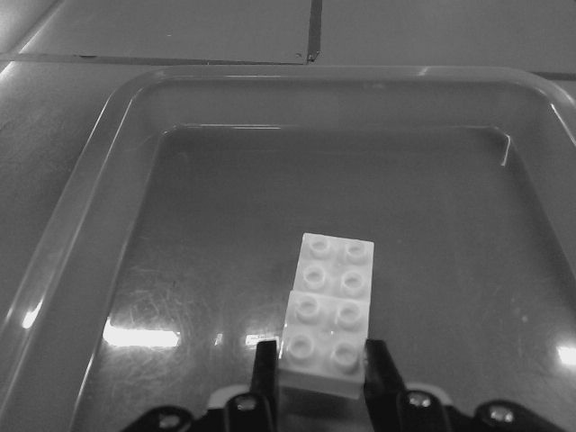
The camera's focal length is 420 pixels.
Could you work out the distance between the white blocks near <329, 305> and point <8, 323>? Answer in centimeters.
Around 12.1 cm.
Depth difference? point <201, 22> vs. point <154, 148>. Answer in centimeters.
Around 10.6 cm.
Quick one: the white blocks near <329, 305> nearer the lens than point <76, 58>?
Yes.
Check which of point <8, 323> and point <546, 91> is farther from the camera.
Point <546, 91>.
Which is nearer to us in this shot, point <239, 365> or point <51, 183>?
Point <239, 365>.
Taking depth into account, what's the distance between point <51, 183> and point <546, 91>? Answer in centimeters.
Around 29.1 cm.
